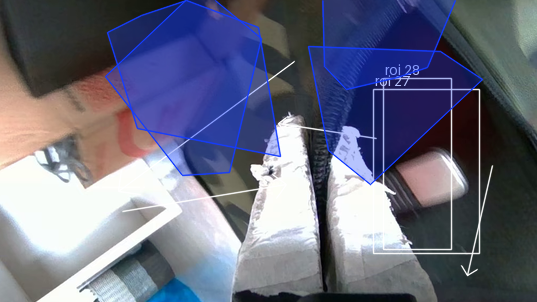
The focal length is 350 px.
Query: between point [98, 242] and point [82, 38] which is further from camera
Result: Point [98, 242].
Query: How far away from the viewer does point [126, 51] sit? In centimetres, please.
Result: Roughly 45.8 cm.
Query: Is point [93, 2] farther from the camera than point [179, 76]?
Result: No.
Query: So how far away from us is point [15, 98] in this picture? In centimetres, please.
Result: Roughly 42.7 cm.
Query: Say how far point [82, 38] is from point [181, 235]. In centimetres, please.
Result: Roughly 91.4 cm.
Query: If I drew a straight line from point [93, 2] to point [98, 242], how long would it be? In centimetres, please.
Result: Roughly 77.6 cm.
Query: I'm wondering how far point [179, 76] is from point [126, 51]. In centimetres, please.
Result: Roughly 8.4 cm.
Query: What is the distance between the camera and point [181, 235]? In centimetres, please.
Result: Roughly 118.8 cm.
